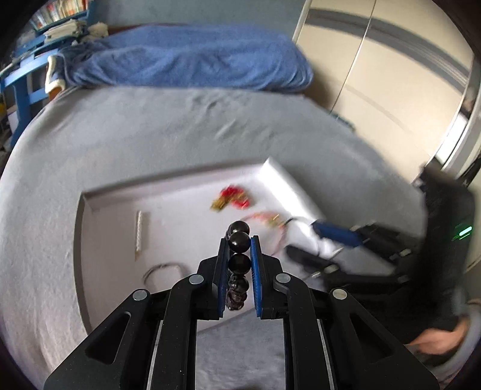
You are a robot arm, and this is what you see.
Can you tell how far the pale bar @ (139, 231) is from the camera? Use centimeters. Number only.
19.7
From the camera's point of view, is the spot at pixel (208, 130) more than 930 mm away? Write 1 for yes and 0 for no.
0
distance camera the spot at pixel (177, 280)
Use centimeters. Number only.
17.2
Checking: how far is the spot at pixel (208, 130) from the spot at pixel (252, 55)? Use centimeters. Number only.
66.9
